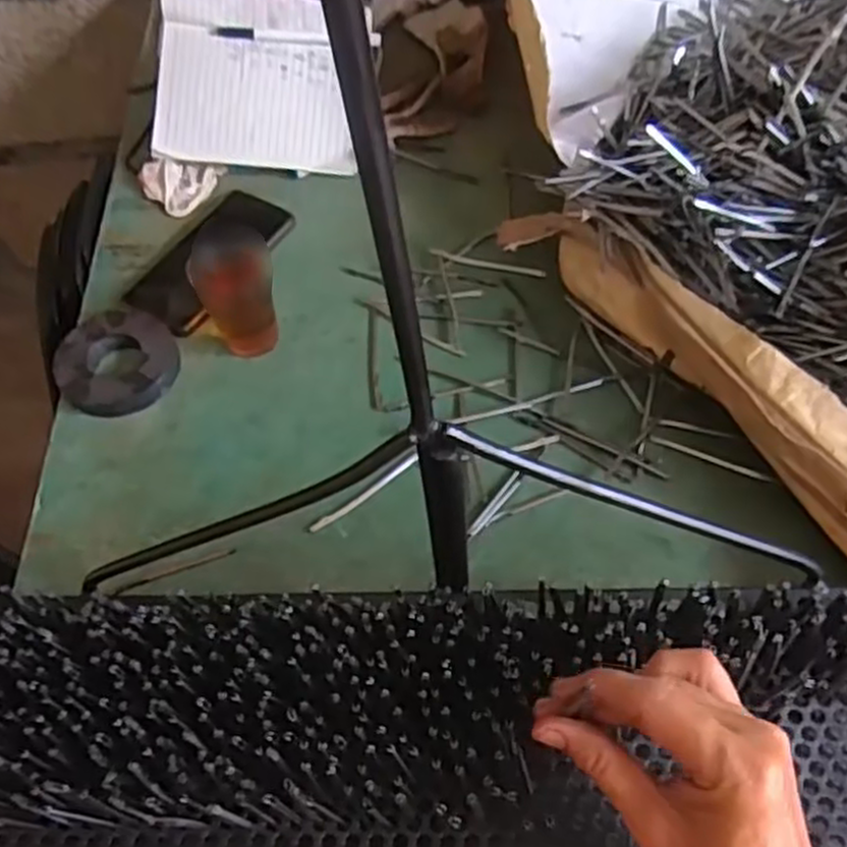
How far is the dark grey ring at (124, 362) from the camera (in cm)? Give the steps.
Endpoints: (53, 362), (180, 362)
Real size ≈ 10.4 cm
Size in pixels = 180 - 53 = 127 px
Focal length ≈ 770 px
Depth = focal length · real size / size in pixels = 770 · 10.4 / 127 = 63.1 cm
